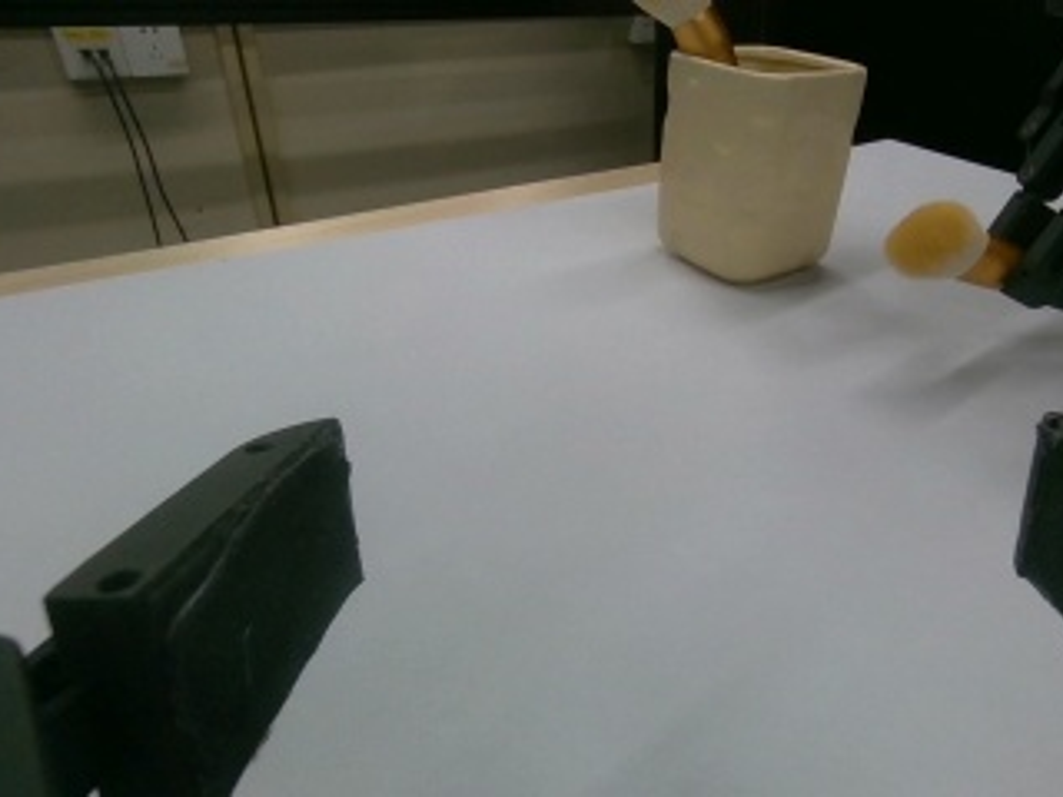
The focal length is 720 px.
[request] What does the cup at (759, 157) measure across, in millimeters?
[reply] Roughly 99 millimeters
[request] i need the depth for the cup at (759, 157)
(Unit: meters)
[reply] Roughly 0.351 meters
